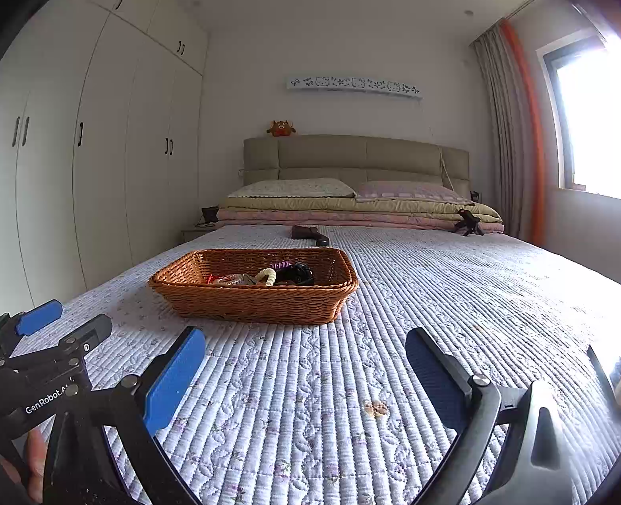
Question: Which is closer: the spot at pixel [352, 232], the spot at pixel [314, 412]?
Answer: the spot at pixel [314, 412]

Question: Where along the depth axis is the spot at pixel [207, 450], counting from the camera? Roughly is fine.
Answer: 122 mm

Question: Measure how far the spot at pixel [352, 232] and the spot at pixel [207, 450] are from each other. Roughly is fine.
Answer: 975 mm

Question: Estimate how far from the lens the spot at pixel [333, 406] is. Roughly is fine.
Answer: 175 mm

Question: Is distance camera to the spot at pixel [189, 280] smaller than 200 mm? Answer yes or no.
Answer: no

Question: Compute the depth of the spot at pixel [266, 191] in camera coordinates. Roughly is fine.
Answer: 1300 mm

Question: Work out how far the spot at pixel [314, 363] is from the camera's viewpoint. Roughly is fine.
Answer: 232 mm

